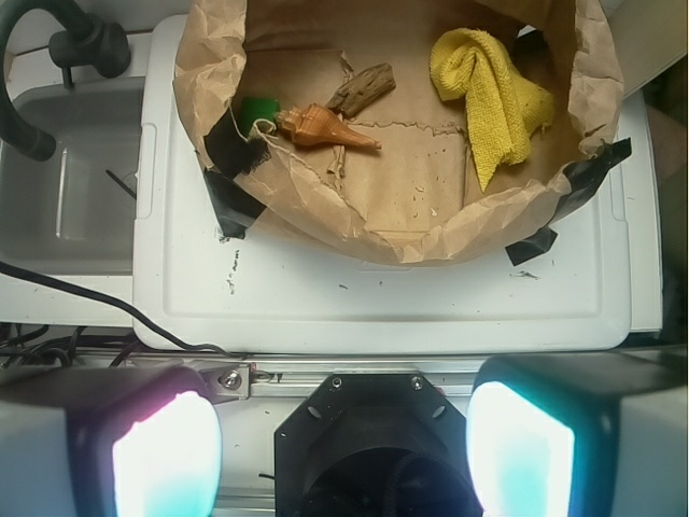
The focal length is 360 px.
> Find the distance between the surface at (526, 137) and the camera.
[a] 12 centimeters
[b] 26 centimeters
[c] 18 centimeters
b
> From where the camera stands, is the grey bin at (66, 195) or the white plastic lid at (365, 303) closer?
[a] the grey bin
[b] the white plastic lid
b
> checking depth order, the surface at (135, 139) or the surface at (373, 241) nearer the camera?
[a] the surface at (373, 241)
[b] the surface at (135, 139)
a
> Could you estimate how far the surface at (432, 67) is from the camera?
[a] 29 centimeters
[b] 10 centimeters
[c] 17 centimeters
a
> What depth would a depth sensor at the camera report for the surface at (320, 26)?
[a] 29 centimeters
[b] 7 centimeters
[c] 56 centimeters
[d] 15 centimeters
a
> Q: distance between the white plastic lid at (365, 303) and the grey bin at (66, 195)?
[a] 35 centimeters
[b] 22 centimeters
a
